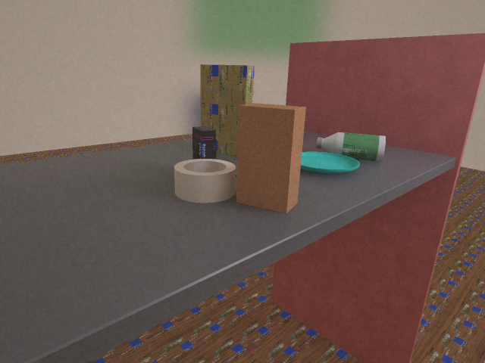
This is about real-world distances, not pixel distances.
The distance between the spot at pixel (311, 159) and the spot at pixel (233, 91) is 10.3 in.
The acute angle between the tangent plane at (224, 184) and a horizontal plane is 90 degrees.
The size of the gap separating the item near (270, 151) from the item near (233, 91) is 10.3 in.
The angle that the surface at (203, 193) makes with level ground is 90 degrees.
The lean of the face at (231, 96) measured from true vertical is 0 degrees.
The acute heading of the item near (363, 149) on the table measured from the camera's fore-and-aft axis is 72 degrees.
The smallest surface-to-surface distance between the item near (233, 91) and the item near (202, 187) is 8.4 in.
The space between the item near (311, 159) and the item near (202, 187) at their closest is 7.3 in.
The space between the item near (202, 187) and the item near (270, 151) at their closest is 0.7 in.
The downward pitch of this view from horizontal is 18 degrees.
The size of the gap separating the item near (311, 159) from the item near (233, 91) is 4.3 in.
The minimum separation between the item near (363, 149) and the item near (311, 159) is 0.7 in.
